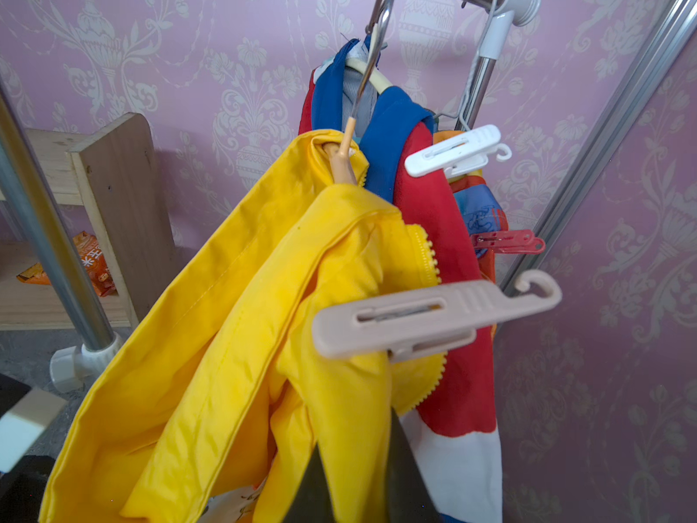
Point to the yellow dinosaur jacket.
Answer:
[233,340]

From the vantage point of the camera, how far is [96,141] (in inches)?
14.62

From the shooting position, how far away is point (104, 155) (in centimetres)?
38.7

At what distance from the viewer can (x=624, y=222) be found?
42.6cm

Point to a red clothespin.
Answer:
[509,242]

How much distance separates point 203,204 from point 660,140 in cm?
82.5

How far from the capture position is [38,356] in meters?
0.650

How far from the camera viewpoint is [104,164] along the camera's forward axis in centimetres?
39.0

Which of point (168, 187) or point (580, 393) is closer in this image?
point (580, 393)

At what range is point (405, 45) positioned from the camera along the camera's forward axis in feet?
1.501

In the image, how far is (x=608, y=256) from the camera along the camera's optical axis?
0.444m

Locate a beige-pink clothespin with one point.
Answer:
[428,317]

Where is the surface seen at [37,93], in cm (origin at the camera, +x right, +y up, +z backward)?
(-62.2, 31.2, -60.1)

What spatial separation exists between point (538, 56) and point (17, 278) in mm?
895

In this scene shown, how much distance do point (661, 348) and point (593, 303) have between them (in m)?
0.114

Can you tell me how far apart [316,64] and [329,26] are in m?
0.055

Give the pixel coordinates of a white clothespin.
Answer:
[454,152]

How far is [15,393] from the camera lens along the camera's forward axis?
18.0 cm

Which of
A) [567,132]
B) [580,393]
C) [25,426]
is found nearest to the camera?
[25,426]

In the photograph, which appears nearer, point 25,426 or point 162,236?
point 25,426

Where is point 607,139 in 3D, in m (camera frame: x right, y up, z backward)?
(0.418, 0.183, -0.455)
